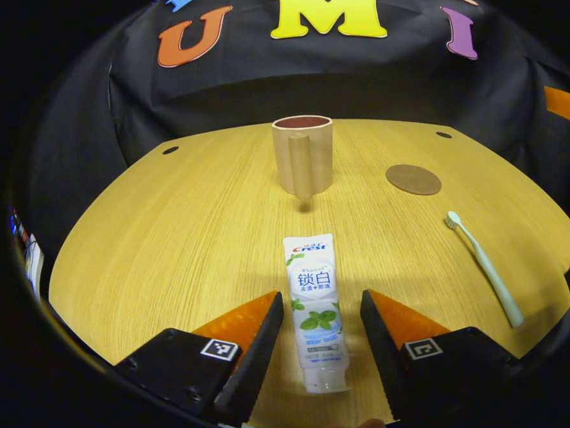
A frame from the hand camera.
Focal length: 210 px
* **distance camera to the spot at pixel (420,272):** 15 centimeters.
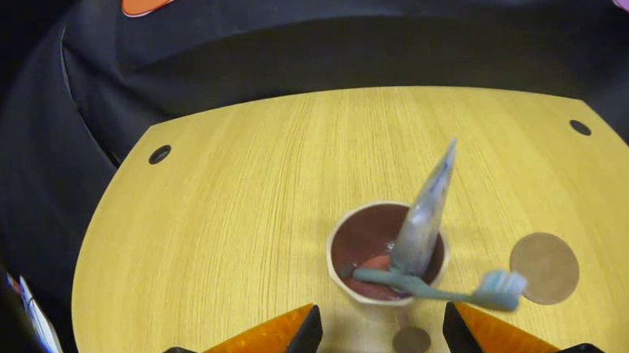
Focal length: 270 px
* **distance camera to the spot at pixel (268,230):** 28 centimeters.
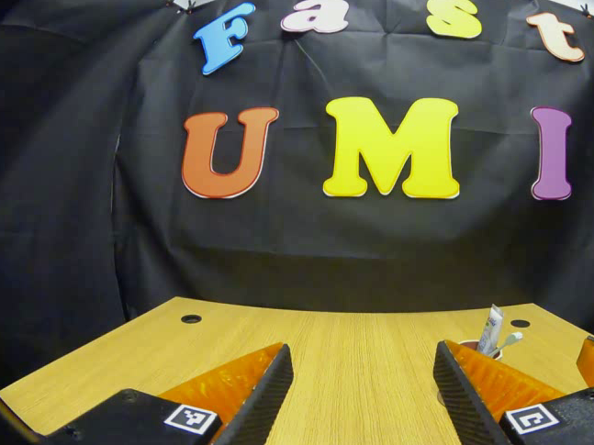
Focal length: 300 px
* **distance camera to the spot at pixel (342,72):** 50 centimeters.
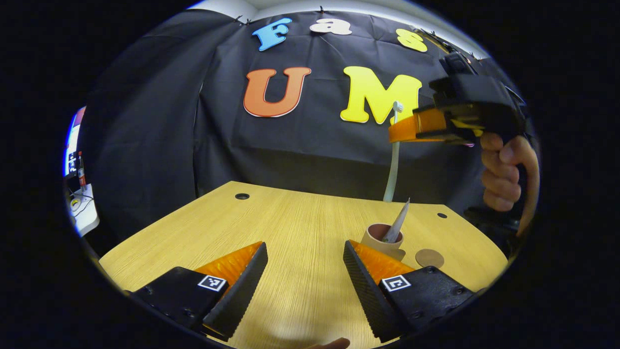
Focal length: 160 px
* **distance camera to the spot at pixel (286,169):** 62 centimeters.
